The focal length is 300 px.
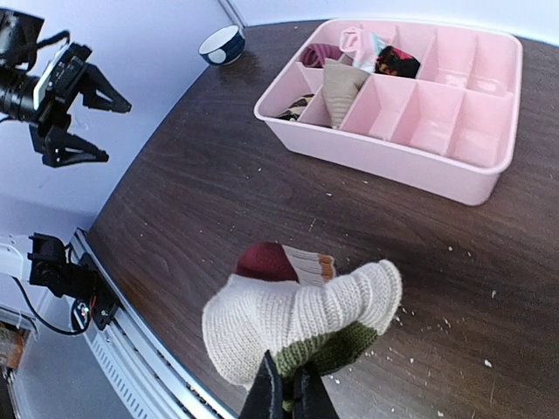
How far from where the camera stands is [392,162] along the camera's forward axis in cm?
29.3

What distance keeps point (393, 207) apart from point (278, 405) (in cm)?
29.3

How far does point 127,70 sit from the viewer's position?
0.59m

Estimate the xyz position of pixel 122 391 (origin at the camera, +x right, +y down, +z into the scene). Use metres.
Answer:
(-0.247, 0.282, 0.347)

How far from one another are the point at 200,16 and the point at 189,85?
20.4cm

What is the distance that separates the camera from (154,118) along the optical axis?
2.267 ft

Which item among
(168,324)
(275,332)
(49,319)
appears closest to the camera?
(275,332)

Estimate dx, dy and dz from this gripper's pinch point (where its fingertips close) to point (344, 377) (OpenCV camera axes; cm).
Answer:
(5.9, 11.5, 16.6)

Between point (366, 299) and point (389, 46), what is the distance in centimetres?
33.5

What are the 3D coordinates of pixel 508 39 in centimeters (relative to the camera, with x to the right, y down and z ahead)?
(28.9, -21.6, 26.1)

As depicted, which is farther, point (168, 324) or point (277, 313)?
point (168, 324)

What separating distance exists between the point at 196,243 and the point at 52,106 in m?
0.27

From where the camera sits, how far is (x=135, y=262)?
18.18 inches

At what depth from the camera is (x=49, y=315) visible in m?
0.52

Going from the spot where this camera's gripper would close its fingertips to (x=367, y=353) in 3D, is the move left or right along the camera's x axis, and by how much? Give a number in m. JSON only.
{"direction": "right", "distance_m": 0.081}

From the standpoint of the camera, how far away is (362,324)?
0.10 m

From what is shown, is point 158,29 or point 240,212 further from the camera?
point 158,29

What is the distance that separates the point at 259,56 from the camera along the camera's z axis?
0.61 m

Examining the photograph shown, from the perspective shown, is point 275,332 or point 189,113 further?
point 189,113

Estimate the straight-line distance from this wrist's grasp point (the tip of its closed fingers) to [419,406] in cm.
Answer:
21.9

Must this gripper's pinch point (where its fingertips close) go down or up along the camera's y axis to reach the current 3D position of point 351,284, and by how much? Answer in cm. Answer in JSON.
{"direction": "up", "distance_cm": 2.9}

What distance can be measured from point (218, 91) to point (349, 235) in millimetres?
450

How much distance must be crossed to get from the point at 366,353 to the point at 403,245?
11.9 centimetres

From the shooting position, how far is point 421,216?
303 mm

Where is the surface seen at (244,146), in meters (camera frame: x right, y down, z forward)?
(-0.065, -0.101, 0.476)

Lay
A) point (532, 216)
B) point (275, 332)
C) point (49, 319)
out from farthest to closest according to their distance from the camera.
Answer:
1. point (49, 319)
2. point (532, 216)
3. point (275, 332)

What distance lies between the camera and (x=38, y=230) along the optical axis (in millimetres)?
537
